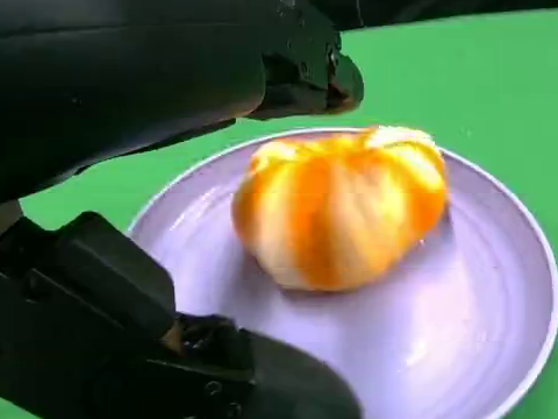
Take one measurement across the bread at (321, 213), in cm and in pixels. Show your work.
Actual size ≈ 10.0 cm
Opposite edges: (234, 225), (447, 197)
Apparent size = √((447 - 234)² + (225 - 197)²) = 215 px
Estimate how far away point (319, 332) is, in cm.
20.5
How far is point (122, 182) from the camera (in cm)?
30.9
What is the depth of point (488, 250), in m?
0.222
